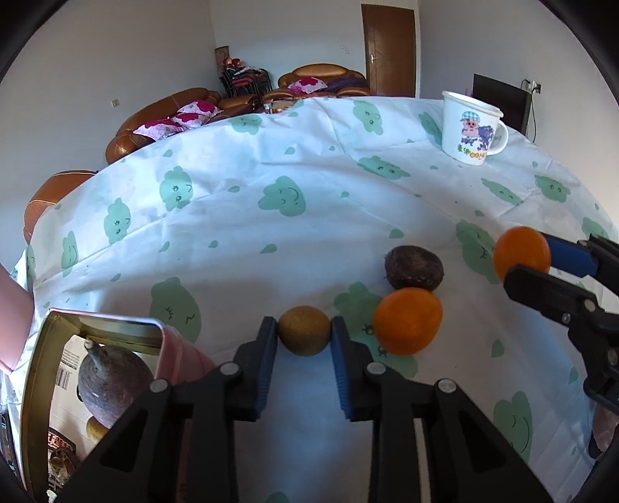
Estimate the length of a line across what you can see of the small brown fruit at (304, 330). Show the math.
True size ≈ 2.5 cm
Opposite edges: (304, 305), (304, 356)
Size in the image = 356 - 305 = 51 px
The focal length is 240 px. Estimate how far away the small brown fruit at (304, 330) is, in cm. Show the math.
Depth = focal length * true size / size in the image = 240 * 2.5 / 51 = 11.8 cm
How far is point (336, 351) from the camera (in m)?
0.10
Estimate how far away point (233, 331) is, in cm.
13.7
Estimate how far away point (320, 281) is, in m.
0.15
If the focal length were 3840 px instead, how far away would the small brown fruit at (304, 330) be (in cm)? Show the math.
Depth = focal length * true size / size in the image = 3840 * 2.5 / 51 = 188.2 cm
